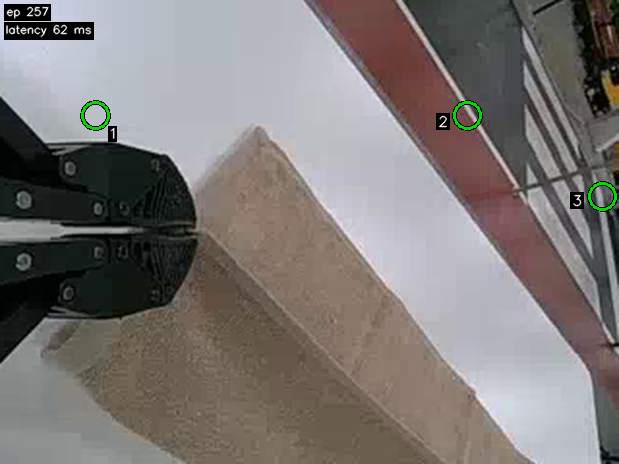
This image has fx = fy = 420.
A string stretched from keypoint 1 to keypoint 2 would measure 3.20 m.
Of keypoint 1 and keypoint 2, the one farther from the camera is keypoint 2.
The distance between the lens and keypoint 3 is 7.00 m.
